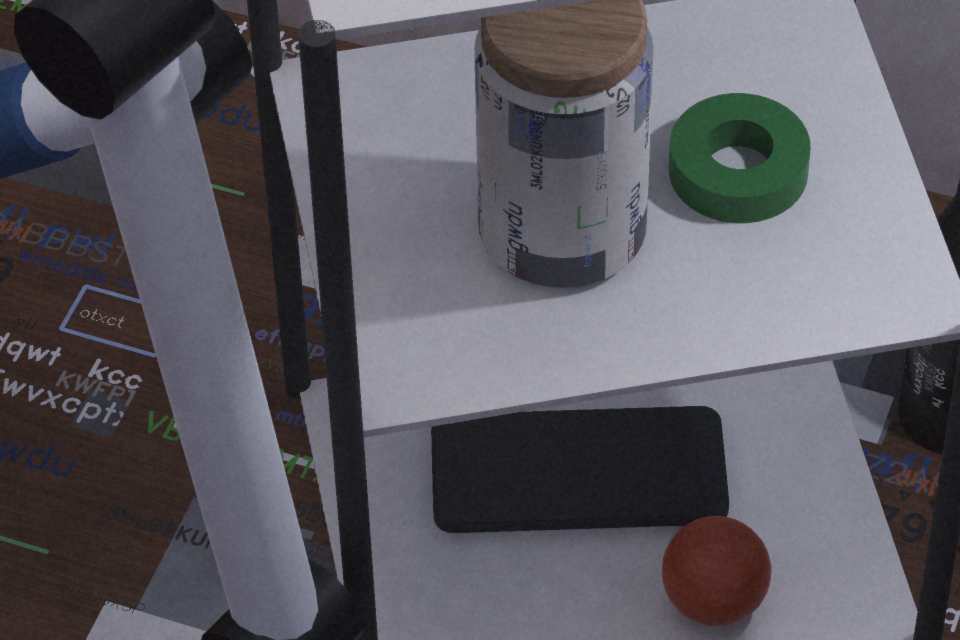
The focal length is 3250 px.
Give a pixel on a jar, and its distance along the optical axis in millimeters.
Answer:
(564, 139), 1442 millimeters

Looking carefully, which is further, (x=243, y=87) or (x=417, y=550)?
(x=243, y=87)

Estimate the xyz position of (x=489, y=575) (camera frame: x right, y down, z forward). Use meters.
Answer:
(0.005, 0.137, 1.741)

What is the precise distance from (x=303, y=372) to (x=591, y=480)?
174mm

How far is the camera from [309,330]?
6.090 feet

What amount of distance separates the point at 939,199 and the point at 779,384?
174 mm

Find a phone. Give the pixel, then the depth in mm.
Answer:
[579, 470], 1774 mm

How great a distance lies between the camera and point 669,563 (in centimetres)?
169.3

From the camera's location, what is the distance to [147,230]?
1308mm

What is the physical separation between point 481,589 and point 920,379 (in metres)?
0.26

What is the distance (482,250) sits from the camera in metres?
1.54

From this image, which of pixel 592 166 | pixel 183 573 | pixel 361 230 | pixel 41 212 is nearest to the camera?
pixel 592 166

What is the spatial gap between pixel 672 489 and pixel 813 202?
25.8 cm

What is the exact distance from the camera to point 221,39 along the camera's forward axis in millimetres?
1407

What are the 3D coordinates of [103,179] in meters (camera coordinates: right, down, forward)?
(-0.224, -0.083, 1.931)

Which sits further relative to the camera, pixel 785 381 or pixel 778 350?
pixel 785 381

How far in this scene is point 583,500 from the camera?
1.76 meters

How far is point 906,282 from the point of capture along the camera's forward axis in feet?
5.01

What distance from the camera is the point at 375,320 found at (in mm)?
1518
